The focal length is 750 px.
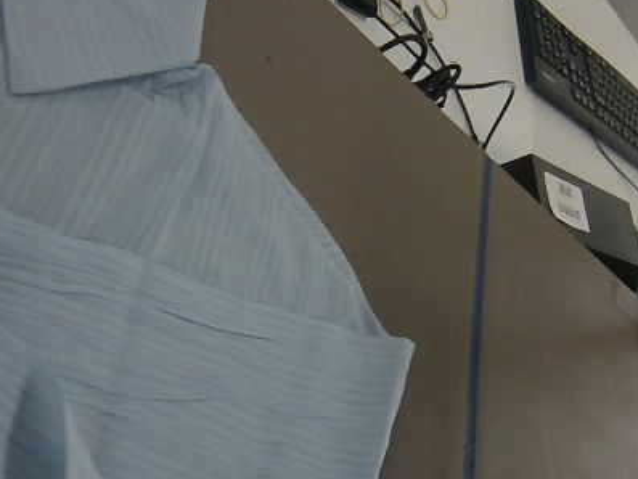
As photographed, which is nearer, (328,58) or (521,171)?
(328,58)

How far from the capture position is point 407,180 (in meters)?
0.499

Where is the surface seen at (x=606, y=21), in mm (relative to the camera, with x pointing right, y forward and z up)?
(466, 1242, 353)

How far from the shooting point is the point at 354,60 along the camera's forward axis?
490mm

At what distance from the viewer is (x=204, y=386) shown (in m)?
0.330

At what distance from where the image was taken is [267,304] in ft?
1.226

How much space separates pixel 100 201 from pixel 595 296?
1.610 feet

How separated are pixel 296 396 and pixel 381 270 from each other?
11.5 cm

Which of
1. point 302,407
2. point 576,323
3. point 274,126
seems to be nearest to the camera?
point 302,407

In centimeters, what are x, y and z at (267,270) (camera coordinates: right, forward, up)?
(-2.6, 37.9, -1.6)

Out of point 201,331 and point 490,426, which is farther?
point 490,426

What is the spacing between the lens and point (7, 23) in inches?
12.03

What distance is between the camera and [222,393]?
337 mm

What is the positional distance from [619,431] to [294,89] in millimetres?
411

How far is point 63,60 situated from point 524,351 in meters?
0.384

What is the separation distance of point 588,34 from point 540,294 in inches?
27.85

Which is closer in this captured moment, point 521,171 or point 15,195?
point 15,195

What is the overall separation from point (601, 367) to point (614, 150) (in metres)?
0.552

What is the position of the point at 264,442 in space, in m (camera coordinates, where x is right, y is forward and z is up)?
(-0.025, 0.346, -0.095)

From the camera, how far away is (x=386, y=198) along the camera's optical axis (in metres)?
0.475

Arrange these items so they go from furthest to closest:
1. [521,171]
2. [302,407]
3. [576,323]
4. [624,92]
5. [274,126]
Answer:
[624,92] > [521,171] > [576,323] > [274,126] > [302,407]

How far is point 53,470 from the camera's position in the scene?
0.878 ft

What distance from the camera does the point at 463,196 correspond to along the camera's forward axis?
54.6 centimetres
